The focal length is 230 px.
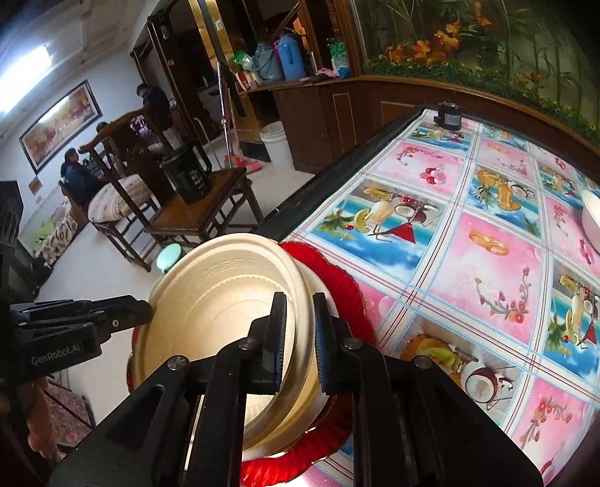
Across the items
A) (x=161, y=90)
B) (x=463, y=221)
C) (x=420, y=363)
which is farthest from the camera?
(x=161, y=90)

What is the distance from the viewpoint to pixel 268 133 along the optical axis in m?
1.743

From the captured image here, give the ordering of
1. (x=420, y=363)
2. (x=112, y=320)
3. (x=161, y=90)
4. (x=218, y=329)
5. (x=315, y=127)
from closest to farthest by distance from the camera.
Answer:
(x=420, y=363) → (x=112, y=320) → (x=218, y=329) → (x=315, y=127) → (x=161, y=90)

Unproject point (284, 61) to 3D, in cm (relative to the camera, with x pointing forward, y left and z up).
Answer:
(117.9, 8.5, 121.9)

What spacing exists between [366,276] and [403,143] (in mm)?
295

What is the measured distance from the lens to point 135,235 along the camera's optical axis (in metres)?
1.701

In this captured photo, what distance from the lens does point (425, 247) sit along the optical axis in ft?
0.696

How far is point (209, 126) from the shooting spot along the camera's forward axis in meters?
3.057

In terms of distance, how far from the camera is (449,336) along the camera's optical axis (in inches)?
5.84

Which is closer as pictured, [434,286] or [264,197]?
[434,286]

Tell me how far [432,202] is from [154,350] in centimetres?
32.9

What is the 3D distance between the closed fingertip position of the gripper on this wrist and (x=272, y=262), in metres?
0.033

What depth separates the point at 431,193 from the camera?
26.1 centimetres

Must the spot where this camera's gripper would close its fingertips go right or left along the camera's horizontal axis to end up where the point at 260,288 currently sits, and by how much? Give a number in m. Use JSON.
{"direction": "left", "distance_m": 0.028}

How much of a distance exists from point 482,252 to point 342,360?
0.214 metres

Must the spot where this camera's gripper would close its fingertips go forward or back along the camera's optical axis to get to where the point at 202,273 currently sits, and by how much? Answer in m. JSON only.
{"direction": "forward", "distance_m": 0.041}

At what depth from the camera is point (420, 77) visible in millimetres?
843

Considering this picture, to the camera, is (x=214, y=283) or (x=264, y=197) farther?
(x=264, y=197)

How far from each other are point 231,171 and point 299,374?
1086 millimetres

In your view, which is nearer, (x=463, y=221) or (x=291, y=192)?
(x=463, y=221)

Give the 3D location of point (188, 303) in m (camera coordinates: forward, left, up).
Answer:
(0.170, 0.088, -0.047)

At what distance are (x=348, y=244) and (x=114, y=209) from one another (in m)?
1.389

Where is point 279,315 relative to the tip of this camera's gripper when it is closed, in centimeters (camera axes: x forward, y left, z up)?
(-3.1, 0.9, 0.6)

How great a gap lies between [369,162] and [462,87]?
1014 mm

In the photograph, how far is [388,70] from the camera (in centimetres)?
94.5

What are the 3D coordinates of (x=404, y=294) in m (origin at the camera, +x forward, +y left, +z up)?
(0.186, -0.094, -0.044)

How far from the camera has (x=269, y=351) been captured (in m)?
0.078
